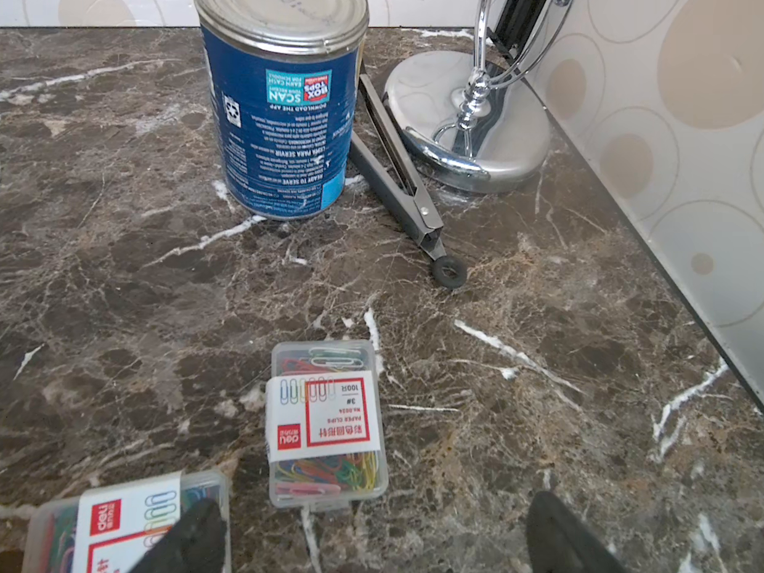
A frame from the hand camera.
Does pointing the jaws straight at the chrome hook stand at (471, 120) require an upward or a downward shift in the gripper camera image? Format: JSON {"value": "up"}
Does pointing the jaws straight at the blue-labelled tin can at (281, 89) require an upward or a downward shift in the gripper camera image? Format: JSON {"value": "up"}
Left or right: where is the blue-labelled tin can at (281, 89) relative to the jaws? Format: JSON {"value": "left"}
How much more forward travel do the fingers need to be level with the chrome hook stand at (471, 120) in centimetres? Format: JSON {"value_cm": 28.7}
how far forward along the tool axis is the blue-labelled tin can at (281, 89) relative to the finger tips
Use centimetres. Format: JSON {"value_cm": 15.2}
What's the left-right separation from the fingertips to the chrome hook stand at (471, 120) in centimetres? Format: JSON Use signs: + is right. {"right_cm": 7.3}
